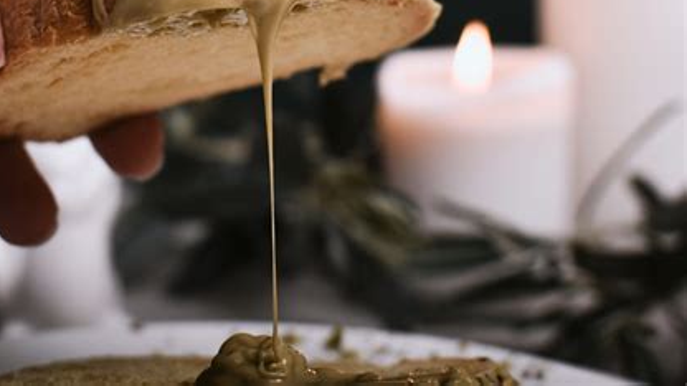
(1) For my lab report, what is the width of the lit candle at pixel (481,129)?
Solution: My estimate is 0.072 meters.
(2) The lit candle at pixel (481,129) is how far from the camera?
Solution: It's about 0.760 meters away.
